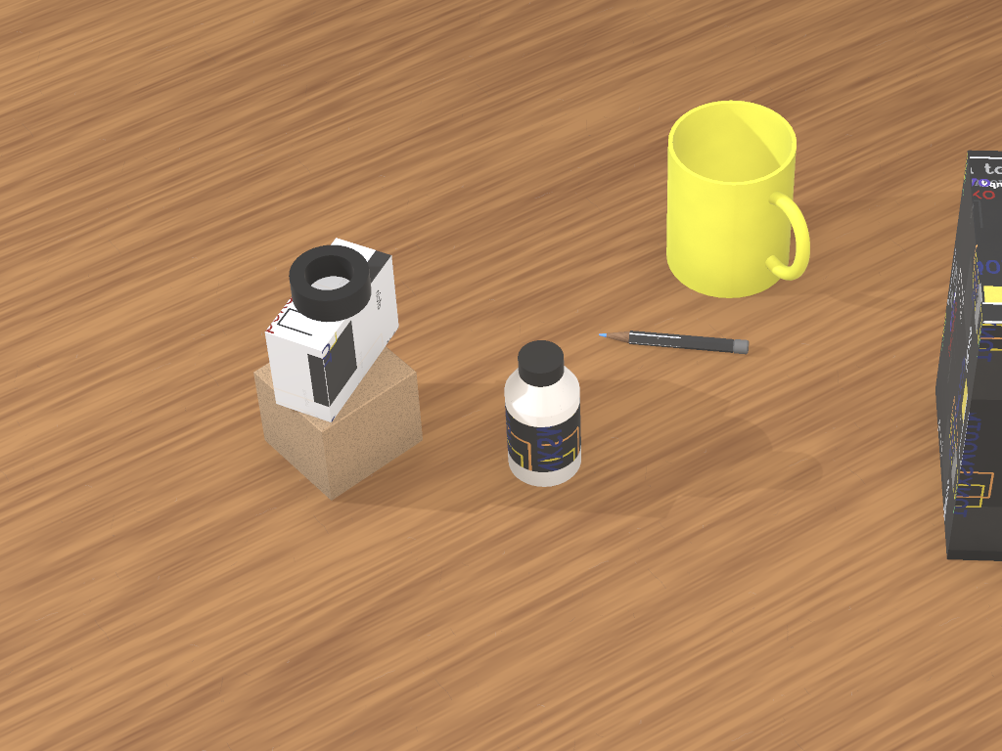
Tell me if the bottle near 543,417 is farther away than the spot at pixel 315,223. (Y/N)
N
What is the true 3D distance from the pencil near 681,341 to the spot at pixel 337,276?
0.27 metres
How far is the bottle near 543,417 located from the spot at pixel 316,252?
0.18 metres
Could you check if the mug near 733,217 is closer to the camera than 0.8 metres? (Y/N)
N
At what distance from the camera does the pencil near 681,341 appear?
1.70 metres
How much distance separates the camera from the spot at pixel 414,406?
1.63 metres
how far away is the spot at pixel 410,383 from the camera in this shot
1.61 metres
What is the distance between the camera and the spot at pixel 799,269?
1.69 metres
